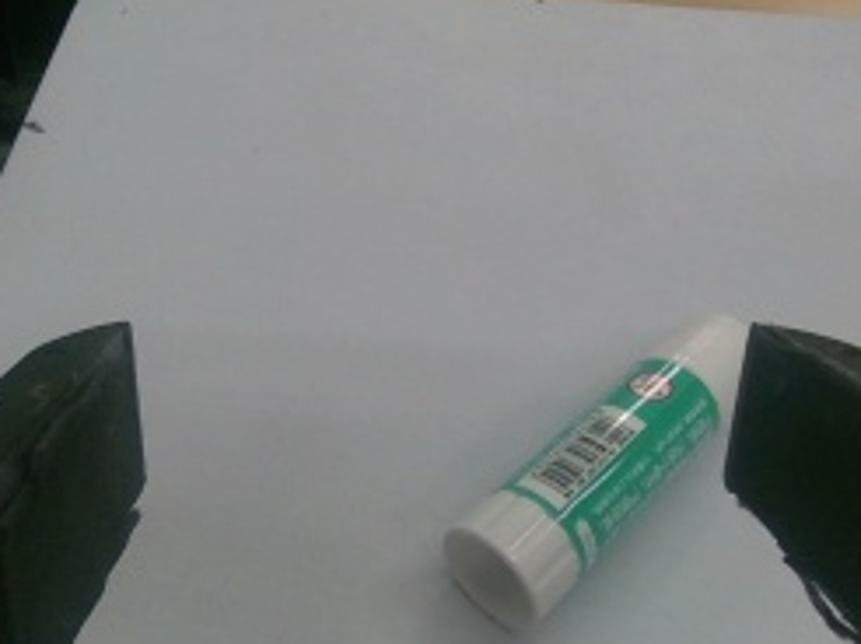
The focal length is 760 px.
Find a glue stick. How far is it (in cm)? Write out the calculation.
Pixel: (610, 463)
Endpoints: (572, 427), (646, 501)
Size in pixels = √((646 - 572)² + (501 - 427)²) = 105 px
True size ≈ 2.2 cm
Distance from the camera = focal length × true size / size in pixels = 760 × 2.2 / 105 = 15.9 cm
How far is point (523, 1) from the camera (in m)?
0.35
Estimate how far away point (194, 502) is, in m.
0.18
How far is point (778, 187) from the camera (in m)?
0.28
